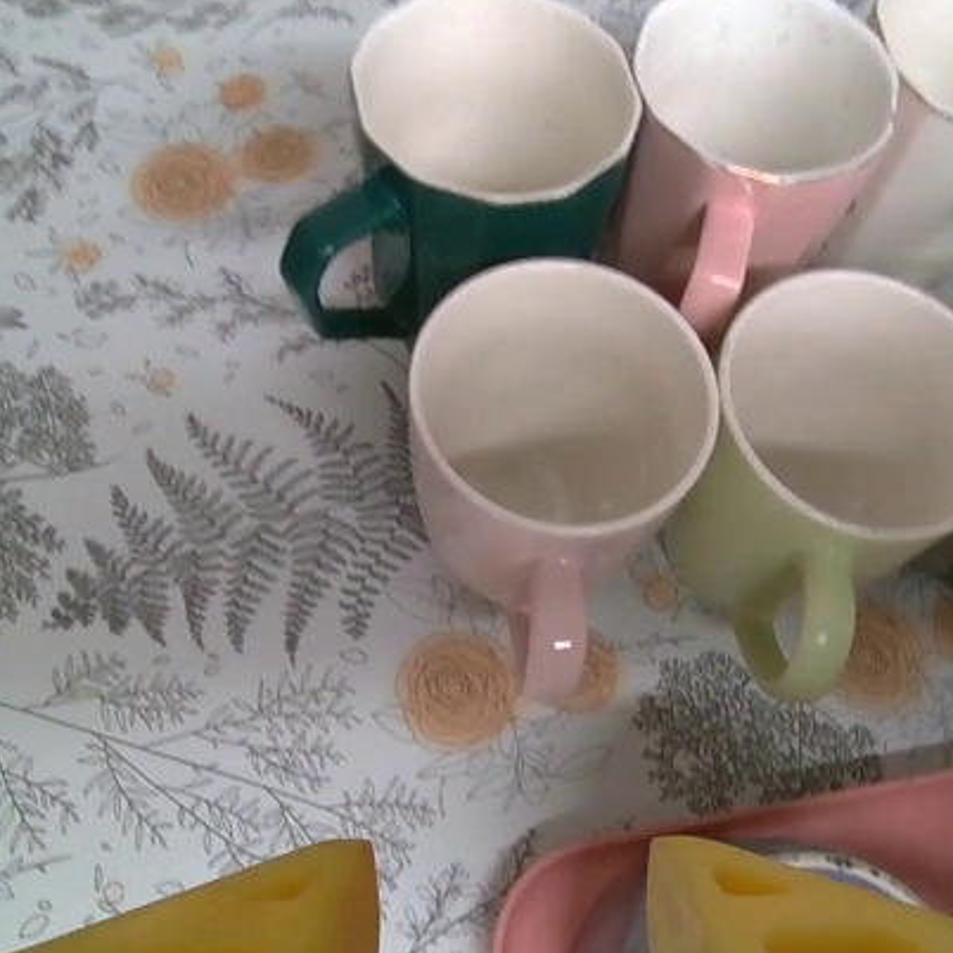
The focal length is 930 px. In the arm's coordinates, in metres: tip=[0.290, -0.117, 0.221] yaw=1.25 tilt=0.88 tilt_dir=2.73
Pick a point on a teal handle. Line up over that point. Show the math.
Teal handle: pixel (371, 207)
Where the gripper would land: (436, 933)
Error right in the image ~ -0.026 m
Error up in the image ~ 0.184 m
Image right, in the arm's axes = (cos(yaw), sin(yaw)) = (cos(1.25), sin(1.25)) = (0.315, 0.949)
Image up, in the arm's axes = (-sin(yaw), cos(yaw)) = (-0.949, 0.315)
Move = error right * image right + error up * image up = -0.026 * (0.315, 0.949) + 0.184 * (-0.949, 0.315) = (-0.183, 0.033) m
Target = tip + move = (0.290, -0.117) + (-0.183, 0.033) = (0.107, -0.084) m
Distance to move = sqrt((-0.183)**2 + 0.033**2) = 0.186 m
Lined up before moving (within 0.02 m)? 0.186 >= 0.02, so no
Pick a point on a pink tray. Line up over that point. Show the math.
Pink tray: pixel (923, 826)
Where the gripper would land: (436, 933)
Error right in the image ~ 0.159 m
Error up in the image ~ 0.031 m
Image right, in the arm's axes = (cos(yaw), sin(yaw)) = (cos(1.25), sin(1.25)) = (0.315, 0.949)
Image up, in the arm's axes = (-sin(yaw), cos(yaw)) = (-0.949, 0.315)
Move = error right * image right + error up * image up = 0.159 * (0.315, 0.949) + 0.031 * (-0.949, 0.315) = (0.021, 0.161) m
Target = tip + move = (0.290, -0.117) + (0.021, 0.161) = (0.311, 0.044) m
Distance to move = sqrt(0.021**2 + 0.161**2) = 0.162 m
Lined up before moving (within 0.02 m)? 0.162 >= 0.02, so no
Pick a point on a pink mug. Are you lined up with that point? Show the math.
Pink mug: pixel (769, 88)
Where the gripper would land: (436, 933)
Error right in the image ~ 0.101 m
Error up in the image ~ 0.254 m
Image right, in the arm's axes = (cos(yaw), sin(yaw)) = (cos(1.25), sin(1.25)) = (0.315, 0.949)
Image up, in the arm's axes = (-sin(yaw), cos(yaw)) = (-0.949, 0.315)
Move = error right * image right + error up * image up = 0.101 * (0.315, 0.949) + 0.254 * (-0.949, 0.315) = (-0.209, 0.176) m
Target = tip + move = (0.290, -0.117) + (-0.209, 0.176) = (0.081, 0.059) m
Distance to move = sqrt((-0.209)**2 + 0.176**2) = 0.273 m
Lined up (within 0.02 m)? 0.273 >= 0.02, so no
